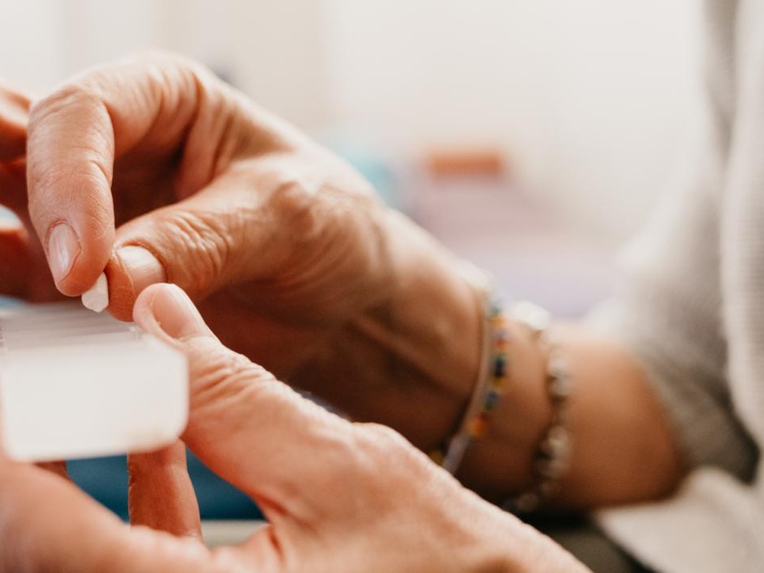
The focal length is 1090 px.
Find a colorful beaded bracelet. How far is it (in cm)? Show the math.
Location: (481, 387)
Edge pixels: (454, 472), (500, 301)
Size in the image = sqrt((500 - 454)^2 + (472 - 301)^2) = 177 px
Real size: about 4.7 cm
Depth = focal length * real size / size in the image = 1090 * 4.7 / 177 = 28.9 cm
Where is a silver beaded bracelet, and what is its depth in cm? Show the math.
Location: (557, 425)
Edge pixels: (538, 507), (548, 313)
Size in the image = sqrt((548 - 538)^2 + (507 - 313)^2) = 194 px
Real size: about 5.4 cm
Depth = focal length * real size / size in the image = 1090 * 5.4 / 194 = 30.3 cm
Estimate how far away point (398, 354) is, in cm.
28.0
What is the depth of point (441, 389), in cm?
28.9
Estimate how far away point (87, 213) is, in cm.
18.4
